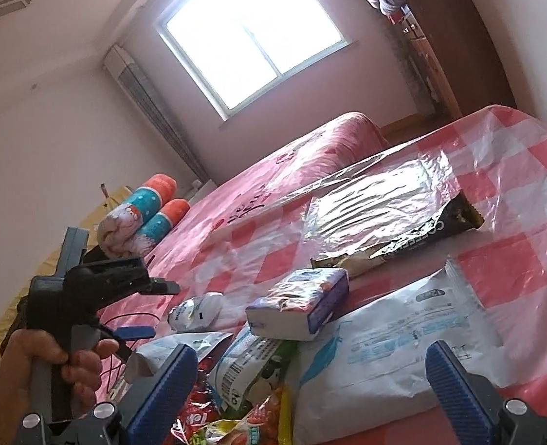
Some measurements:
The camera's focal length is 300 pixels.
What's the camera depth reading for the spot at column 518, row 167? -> ~0.21 m.
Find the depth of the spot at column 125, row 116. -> ~2.88 m.
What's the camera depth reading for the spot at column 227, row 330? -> ~0.31 m.
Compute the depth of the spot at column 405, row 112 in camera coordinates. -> ~2.27 m.
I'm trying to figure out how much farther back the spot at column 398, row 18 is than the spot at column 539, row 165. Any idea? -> ~1.30 m.
